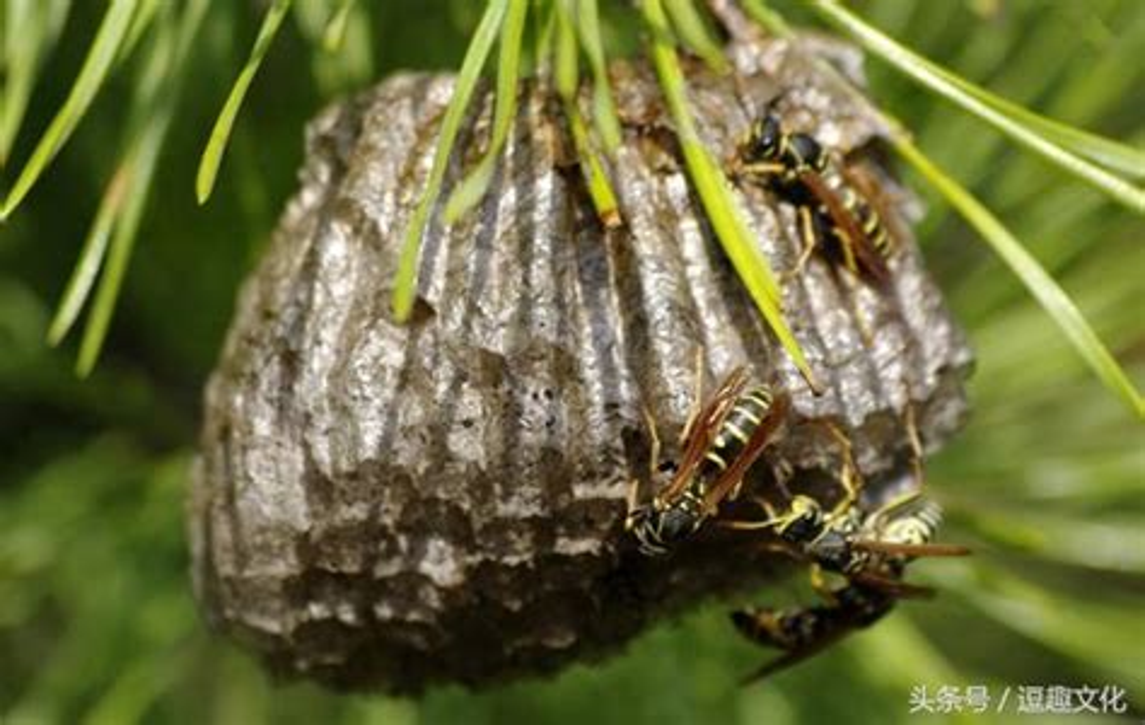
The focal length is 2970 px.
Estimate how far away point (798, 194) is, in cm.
26.4
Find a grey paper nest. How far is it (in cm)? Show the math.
Pixel: (522, 385)
Edge pixels: (196, 559), (892, 189)
Apparent size = sqrt((892 - 196)^2 + (559 - 189)^2) = 788 px
Real size ≈ 6.9 cm
Distance from the camera = focal length * real size / apparent size = 2970 * 6.9 / 788 = 26.0 cm
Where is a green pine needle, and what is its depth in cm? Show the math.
Pixel: (90, 254)
Edge pixels: (54, 344), (129, 160)
Apparent size = sqrt((129 - 54)^2 + (344 - 160)^2) = 199 px
Real size ≈ 1.7 cm
Distance from the camera = focal length * real size / apparent size = 2970 * 1.7 / 199 = 25.4 cm
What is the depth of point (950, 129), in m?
0.329
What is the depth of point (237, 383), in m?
0.271
